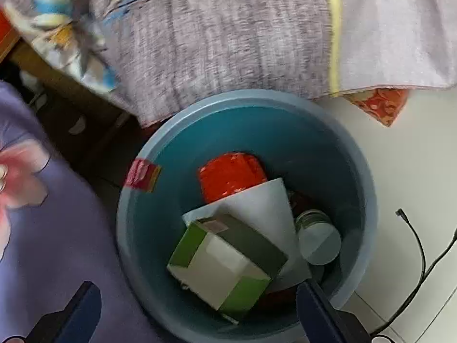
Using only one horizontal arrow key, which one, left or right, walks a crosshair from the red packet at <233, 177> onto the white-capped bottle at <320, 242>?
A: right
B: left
A
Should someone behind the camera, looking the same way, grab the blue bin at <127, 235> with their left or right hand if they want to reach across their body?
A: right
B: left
A
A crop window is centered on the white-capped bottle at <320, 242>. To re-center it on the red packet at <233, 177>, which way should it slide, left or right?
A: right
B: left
B
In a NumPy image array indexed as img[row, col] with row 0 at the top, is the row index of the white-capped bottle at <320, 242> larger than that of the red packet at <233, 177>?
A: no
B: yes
B
